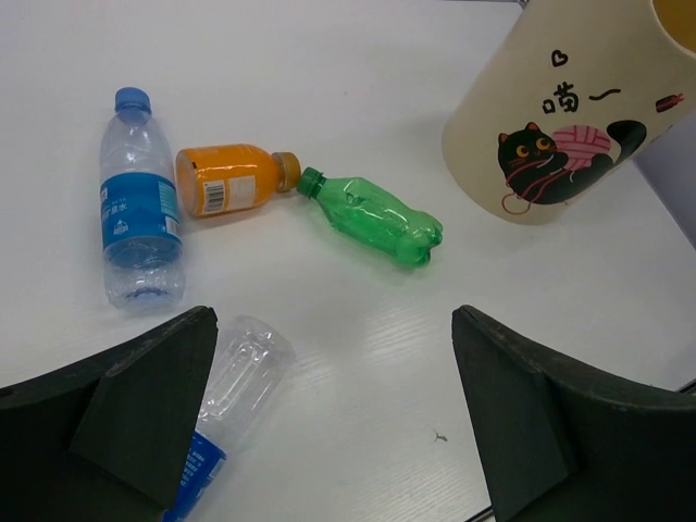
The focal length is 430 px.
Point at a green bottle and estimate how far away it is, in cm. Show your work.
Position in the image: (361, 209)
Edges: (301, 178), (432, 247)
Span in the image = √((432 − 301)² + (247 − 178)²) = 148 px
True span ≈ 15.3 cm
Depth = focal length × true span / span in the image = 430 × 15.3 / 148 = 44.5 cm
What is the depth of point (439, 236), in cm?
43.8
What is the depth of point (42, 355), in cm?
34.0
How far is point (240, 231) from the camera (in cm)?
43.7
